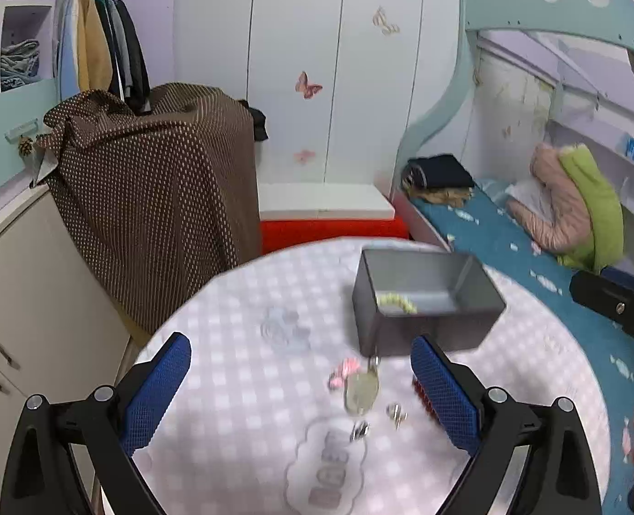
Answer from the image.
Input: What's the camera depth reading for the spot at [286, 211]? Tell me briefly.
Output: About 113.9 cm from the camera.
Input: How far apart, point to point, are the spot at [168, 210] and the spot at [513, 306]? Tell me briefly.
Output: Approximately 69.1 cm.
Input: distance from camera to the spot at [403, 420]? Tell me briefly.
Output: The depth is 20.7 cm.
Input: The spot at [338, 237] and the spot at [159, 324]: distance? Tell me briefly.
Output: The distance is about 78.4 cm.
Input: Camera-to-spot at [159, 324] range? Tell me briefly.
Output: Looks like 79.9 cm.
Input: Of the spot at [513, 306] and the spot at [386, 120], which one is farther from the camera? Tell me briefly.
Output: It's the spot at [386, 120].
